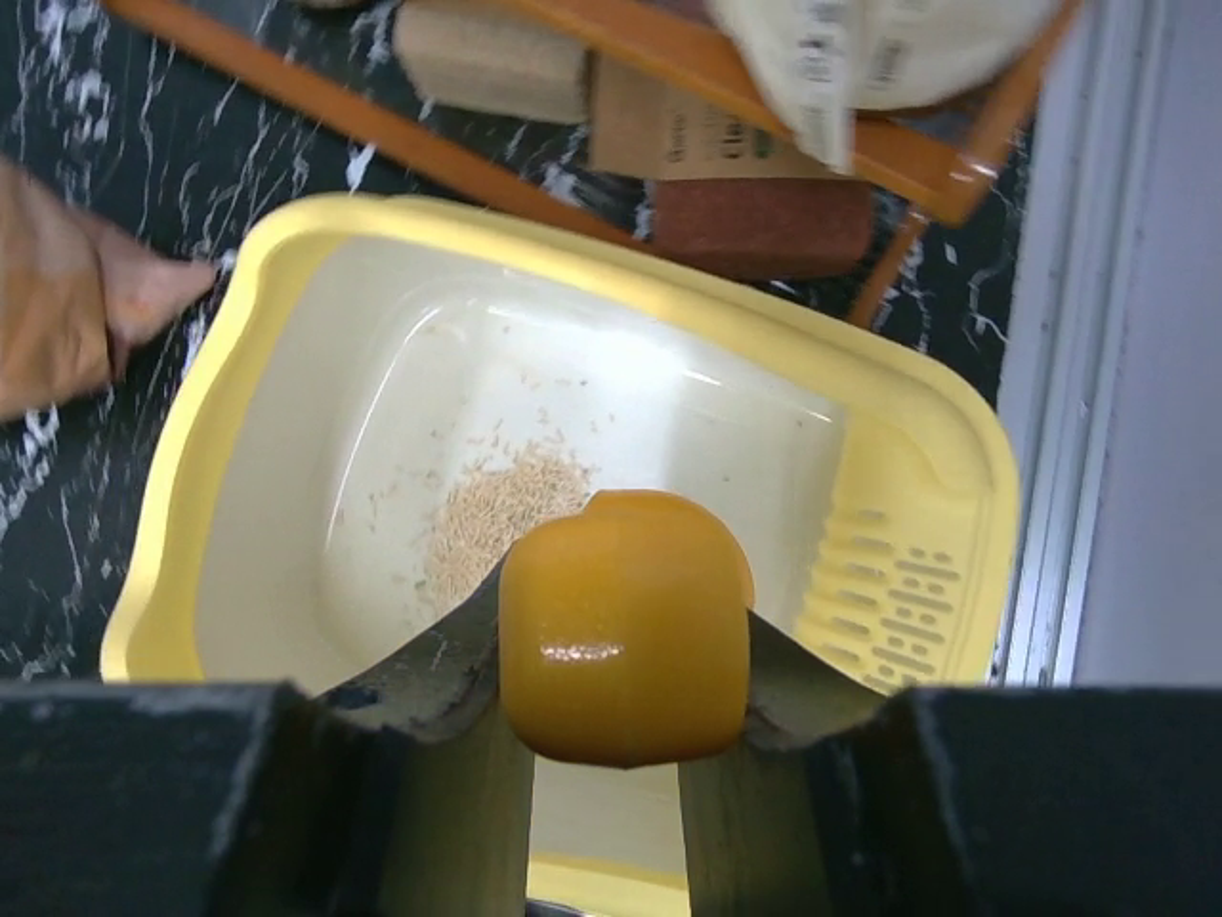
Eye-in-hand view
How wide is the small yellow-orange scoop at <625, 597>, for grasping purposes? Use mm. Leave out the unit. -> 26
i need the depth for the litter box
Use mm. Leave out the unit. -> 431
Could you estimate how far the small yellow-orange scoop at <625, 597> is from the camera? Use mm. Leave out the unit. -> 74
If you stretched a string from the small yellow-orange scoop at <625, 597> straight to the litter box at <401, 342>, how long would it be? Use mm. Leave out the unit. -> 387
